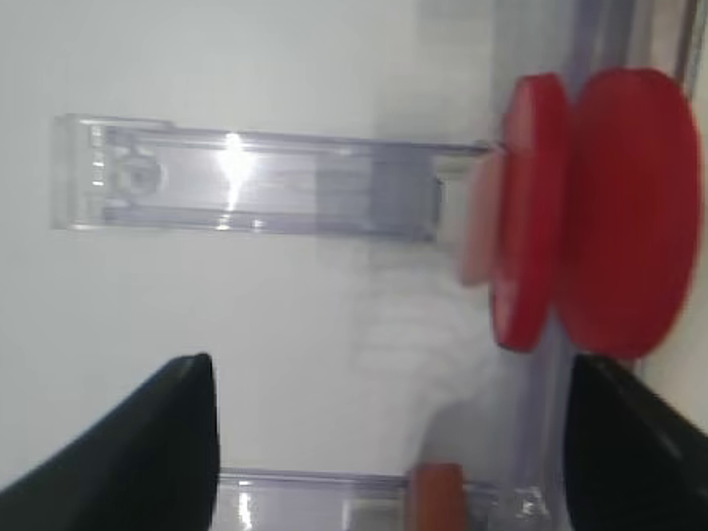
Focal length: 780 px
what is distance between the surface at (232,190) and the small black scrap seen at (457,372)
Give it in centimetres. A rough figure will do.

I can't find the small black scrap in this picture.

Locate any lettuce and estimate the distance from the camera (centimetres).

I can't find the lettuce in this picture.

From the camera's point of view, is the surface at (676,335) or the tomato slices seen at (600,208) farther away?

The surface at (676,335).

